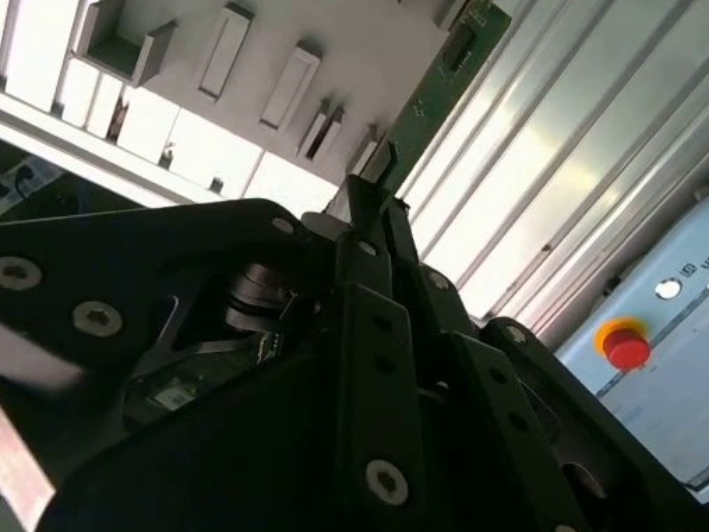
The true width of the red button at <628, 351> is 1.2 inches.
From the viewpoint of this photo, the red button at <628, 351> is 15.1 inches away.
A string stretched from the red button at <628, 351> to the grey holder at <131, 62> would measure 14.9 inches.
